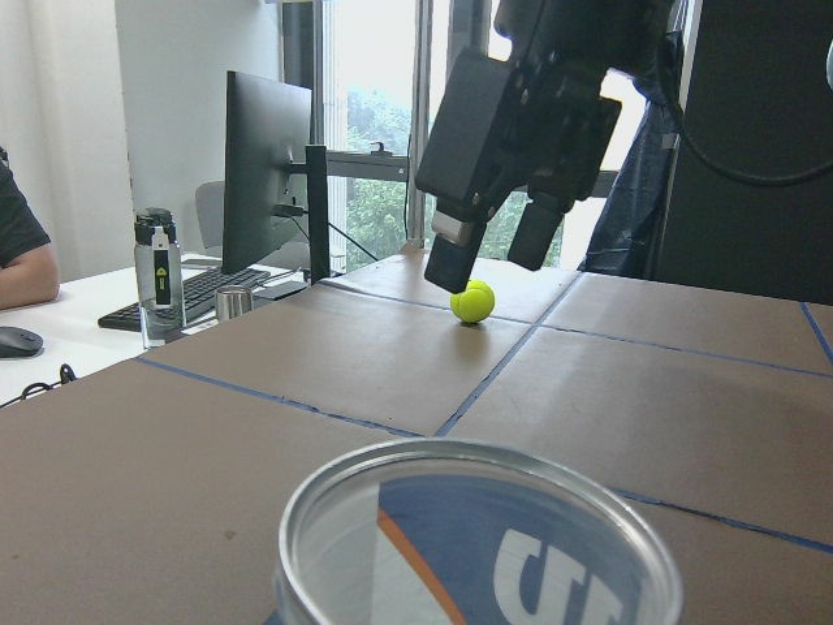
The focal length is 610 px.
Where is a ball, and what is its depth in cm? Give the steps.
Position in the image: (473, 305)
Opposite edges: (456, 316), (489, 289)
Size in pixels = sqrt((489 - 456)**2 + (316 - 289)**2) = 43 px
True size ~ 6.3 cm
Depth = focal length * true size / size in pixels = 610 * 6.3 / 43 = 89.4 cm
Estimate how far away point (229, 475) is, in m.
0.51
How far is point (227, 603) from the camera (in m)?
0.38
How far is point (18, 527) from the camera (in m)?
0.43
